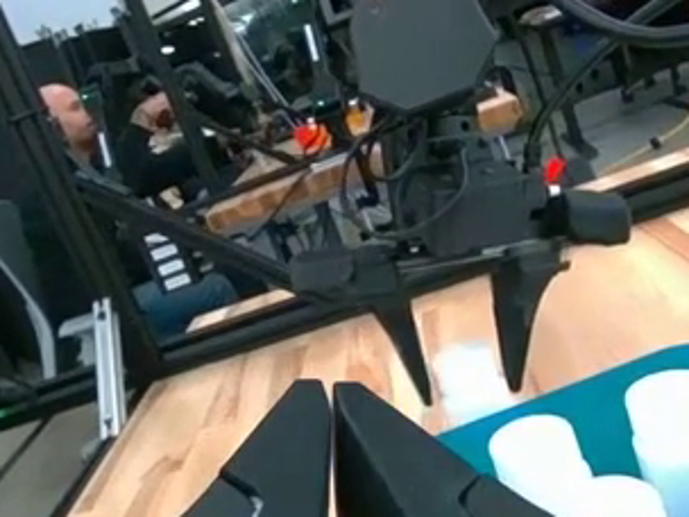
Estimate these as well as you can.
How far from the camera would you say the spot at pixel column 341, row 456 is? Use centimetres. roughly 9.2 centimetres
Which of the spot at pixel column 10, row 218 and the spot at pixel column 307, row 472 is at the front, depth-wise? the spot at pixel column 307, row 472
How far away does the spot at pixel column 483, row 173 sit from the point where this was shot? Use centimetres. roughly 36.6 centimetres
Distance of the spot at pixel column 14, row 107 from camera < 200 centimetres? yes
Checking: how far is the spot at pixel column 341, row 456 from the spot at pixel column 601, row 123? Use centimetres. roughly 421.7 centimetres
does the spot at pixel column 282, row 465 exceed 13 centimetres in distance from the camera no
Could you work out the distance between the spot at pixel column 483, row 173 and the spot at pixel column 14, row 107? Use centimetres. roughly 53.4 centimetres
